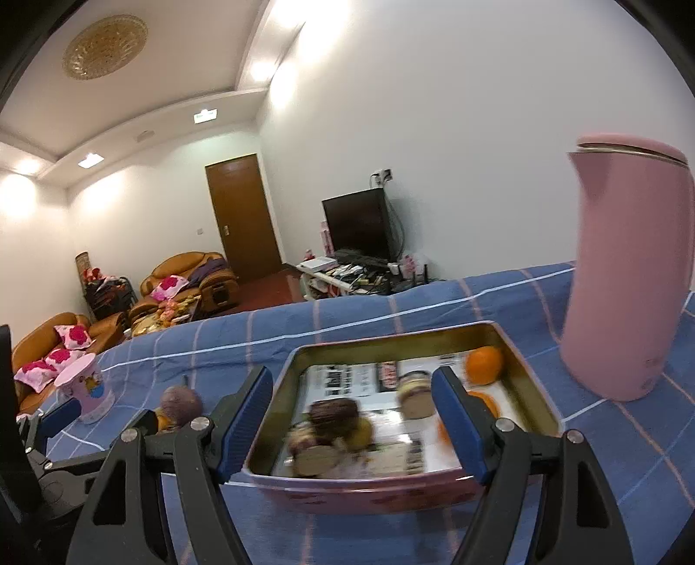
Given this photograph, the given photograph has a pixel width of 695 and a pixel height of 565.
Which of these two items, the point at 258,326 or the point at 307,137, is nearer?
the point at 258,326

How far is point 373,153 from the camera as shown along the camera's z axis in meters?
1.568

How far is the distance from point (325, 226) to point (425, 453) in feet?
7.558

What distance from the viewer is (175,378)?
306 mm

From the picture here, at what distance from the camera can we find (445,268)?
54.88 inches

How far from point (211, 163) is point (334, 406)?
15.242ft

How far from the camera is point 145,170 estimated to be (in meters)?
2.945

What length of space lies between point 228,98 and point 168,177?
1.565m

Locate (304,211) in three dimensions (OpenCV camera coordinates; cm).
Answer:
(-54.2, -102.9, 297.6)

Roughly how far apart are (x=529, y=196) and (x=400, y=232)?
88.8cm

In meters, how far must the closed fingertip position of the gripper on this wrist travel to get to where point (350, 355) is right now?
0.138

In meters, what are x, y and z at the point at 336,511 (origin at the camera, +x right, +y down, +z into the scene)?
(-0.009, 0.139, 0.134)

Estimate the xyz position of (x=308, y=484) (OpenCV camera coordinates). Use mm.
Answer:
(-24, 105, 123)

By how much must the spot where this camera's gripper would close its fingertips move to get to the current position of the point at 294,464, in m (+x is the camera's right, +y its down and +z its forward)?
(-0.040, 0.079, 0.029)

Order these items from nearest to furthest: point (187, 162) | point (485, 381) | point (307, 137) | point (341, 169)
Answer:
point (485, 381), point (341, 169), point (307, 137), point (187, 162)

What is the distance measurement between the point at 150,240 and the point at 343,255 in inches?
132.39

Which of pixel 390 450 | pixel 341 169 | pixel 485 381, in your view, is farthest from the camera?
pixel 341 169

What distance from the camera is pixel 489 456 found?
0.062 metres

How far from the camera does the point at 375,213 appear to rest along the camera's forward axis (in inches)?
60.28

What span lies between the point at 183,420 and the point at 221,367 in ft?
0.305

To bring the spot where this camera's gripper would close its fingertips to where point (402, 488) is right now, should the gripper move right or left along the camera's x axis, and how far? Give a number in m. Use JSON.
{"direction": "right", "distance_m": 0.027}

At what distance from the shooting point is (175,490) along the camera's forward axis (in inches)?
5.96

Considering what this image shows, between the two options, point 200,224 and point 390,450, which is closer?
point 390,450

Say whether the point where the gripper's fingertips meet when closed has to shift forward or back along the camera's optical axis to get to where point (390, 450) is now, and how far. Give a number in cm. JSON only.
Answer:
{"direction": "forward", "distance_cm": 5.1}

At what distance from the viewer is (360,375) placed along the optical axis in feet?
0.863

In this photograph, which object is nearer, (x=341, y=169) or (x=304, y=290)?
(x=341, y=169)

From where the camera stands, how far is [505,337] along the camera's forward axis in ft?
0.671
